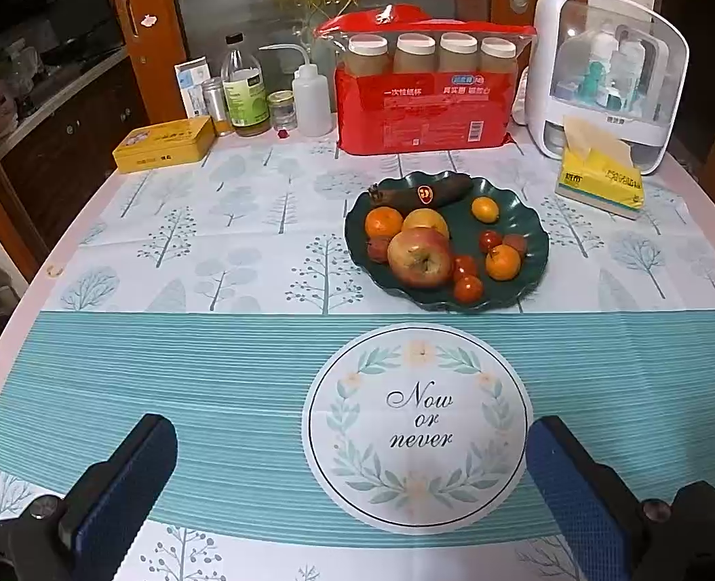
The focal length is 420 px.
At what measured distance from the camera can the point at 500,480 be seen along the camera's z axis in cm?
30.1

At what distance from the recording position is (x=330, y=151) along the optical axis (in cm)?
66.0

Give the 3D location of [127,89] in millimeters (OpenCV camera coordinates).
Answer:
(-1137, -1011, 1679)

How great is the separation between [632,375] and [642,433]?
6.5 cm

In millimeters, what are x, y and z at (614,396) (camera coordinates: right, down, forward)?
(250, 101, 341)

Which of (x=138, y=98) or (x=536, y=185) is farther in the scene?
(x=138, y=98)

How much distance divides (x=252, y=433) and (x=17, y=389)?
0.317 metres

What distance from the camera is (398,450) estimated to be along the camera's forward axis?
32.7cm

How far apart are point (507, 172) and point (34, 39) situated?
2.279 meters

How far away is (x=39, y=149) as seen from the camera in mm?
1129

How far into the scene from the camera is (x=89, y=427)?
1.117 ft

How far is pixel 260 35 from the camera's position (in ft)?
2.223

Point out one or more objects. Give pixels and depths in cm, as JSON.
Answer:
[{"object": "dark green plate", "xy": [535, 248], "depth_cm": 45.6}, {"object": "red-yellow apple", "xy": [418, 258], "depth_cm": 39.7}, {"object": "sticker", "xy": [420, 192], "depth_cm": 50.8}, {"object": "yellow tissue pack", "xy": [599, 176], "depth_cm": 50.6}, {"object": "white storage box", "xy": [607, 77], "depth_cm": 52.1}, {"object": "yellow tin", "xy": [164, 143], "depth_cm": 64.6}]

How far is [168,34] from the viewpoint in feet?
2.108

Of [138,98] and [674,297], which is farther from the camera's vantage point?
[138,98]

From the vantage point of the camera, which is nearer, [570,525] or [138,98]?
[570,525]

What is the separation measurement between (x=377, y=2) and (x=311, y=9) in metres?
0.122

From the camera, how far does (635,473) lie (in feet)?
0.938
